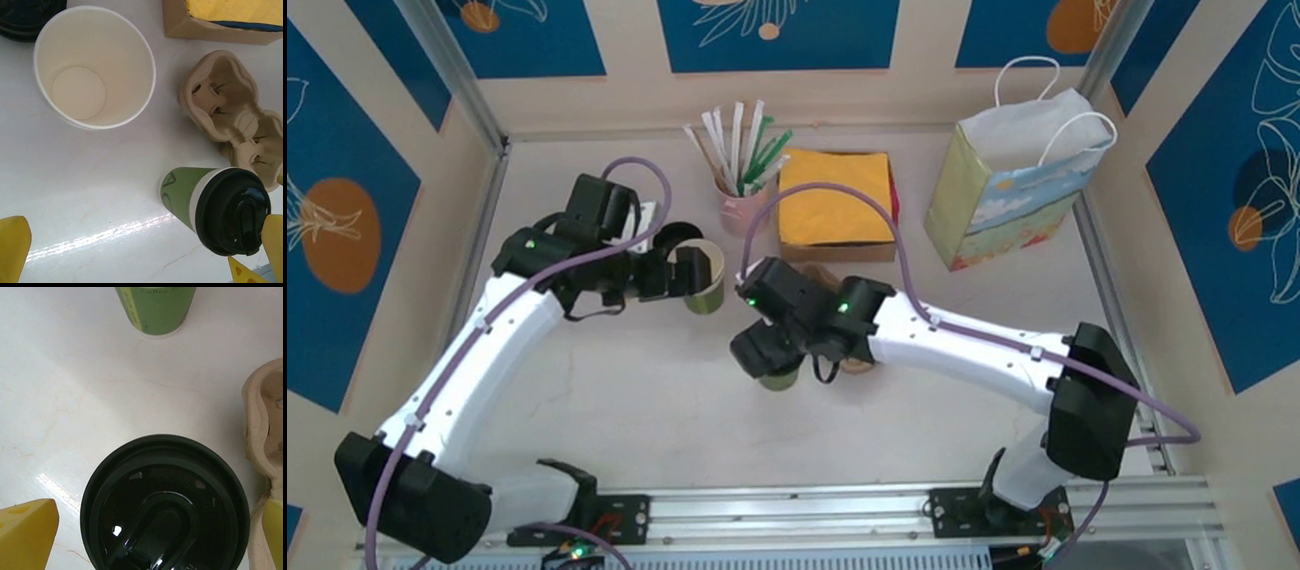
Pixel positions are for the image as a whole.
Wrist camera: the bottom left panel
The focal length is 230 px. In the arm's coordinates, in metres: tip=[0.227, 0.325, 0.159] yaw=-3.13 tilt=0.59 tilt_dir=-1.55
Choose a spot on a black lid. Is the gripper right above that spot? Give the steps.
Black lid: pixel (164, 506)
Where the gripper would land: (160, 502)
Gap right in the picture: about 0.002 m
Gap up in the picture: about -0.002 m
Picture right, in the arm's axes = (cos(yaw), sin(yaw)) = (cos(-3.13), sin(-3.13)) = (-1.000, -0.012)
Picture up, in the arm's axes = (-sin(yaw), cos(yaw)) = (0.012, -1.000)
Move = gap right * picture right + gap up * picture up = 0.002 * (-1.000, -0.012) + (-0.002) * (0.012, -1.000) = (-0.002, 0.002) m
New position = tip + move = (0.227, 0.325) + (-0.002, 0.002) = (0.225, 0.327) m
Length of the move = sqrt((-0.002)^2 + 0.002^2) = 0.003 m
Lined up (within 0.02 m)? 0.003 < 0.02, so yes
